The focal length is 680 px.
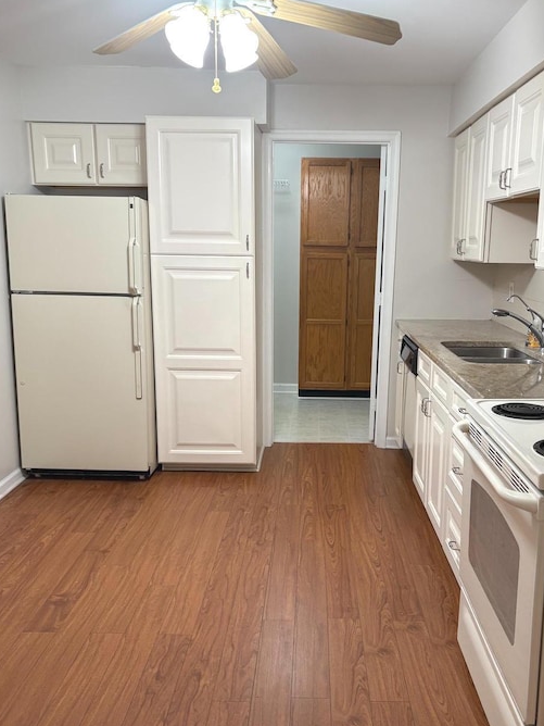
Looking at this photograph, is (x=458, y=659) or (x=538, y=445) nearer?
(x=538, y=445)

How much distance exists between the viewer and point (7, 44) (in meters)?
3.55

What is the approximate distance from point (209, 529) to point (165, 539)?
0.74 feet

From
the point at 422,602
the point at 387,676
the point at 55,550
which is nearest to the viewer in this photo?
the point at 387,676

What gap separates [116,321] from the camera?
12.7ft

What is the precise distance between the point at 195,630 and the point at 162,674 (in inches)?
10.7

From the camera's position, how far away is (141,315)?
390cm

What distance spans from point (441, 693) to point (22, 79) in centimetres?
382

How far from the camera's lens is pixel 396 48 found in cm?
344

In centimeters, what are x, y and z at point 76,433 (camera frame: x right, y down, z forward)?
(-114, 41, 399)

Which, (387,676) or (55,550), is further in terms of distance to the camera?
(55,550)

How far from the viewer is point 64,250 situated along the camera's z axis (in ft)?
12.5

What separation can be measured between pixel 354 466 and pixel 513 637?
2.64 m

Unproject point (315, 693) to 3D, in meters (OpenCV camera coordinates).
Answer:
(0.14, 1.05, 2.10)

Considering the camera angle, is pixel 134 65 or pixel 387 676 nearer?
pixel 387 676

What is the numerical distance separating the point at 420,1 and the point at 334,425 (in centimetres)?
321

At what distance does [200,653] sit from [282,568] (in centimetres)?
69

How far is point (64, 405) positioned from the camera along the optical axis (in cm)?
396

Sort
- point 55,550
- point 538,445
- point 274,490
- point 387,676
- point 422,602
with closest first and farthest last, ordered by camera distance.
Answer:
point 538,445
point 387,676
point 422,602
point 55,550
point 274,490

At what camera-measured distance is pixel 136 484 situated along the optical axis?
4.00 m

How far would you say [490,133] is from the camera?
3.43 metres

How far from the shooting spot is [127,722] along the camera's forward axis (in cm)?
198

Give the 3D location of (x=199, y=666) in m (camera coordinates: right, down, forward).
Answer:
(-0.24, 1.02, 2.25)
